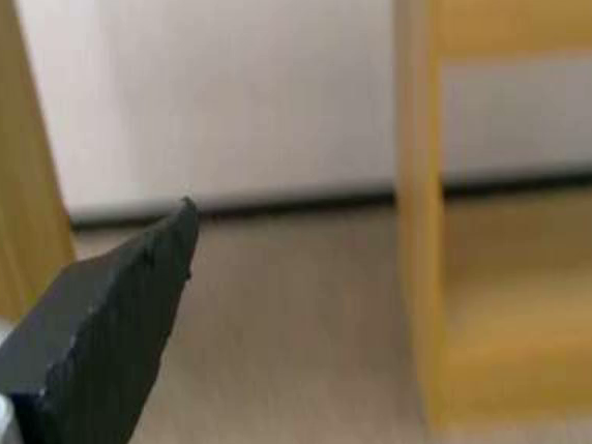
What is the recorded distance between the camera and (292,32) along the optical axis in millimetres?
1150

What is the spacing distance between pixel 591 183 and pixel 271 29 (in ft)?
2.758

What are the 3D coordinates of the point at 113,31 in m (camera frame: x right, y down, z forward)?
(-0.407, -0.323, 1.191)

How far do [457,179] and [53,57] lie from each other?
0.974 metres

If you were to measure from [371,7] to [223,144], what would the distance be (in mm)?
428

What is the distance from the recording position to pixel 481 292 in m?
0.757

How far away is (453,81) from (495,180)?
0.722 ft

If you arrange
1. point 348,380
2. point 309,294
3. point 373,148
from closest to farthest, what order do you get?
point 348,380 < point 309,294 < point 373,148

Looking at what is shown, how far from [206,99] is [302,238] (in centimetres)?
33.3

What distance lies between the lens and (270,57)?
117.1 centimetres

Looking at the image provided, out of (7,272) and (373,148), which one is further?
(373,148)

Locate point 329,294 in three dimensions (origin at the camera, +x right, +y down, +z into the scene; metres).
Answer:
(0.070, 0.110, 1.006)

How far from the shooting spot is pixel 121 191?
130.0cm

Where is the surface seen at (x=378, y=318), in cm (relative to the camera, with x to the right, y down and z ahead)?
(15.5, 13.5, 91.9)

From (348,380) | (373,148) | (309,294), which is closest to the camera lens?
(348,380)

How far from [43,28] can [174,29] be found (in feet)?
0.953

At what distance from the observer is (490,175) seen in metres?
1.191

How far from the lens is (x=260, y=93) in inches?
47.11

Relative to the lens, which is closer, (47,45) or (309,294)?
(309,294)

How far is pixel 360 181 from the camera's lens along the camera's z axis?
123.6cm

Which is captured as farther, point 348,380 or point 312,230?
point 312,230

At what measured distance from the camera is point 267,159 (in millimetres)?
1241

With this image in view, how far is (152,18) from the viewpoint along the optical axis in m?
1.172
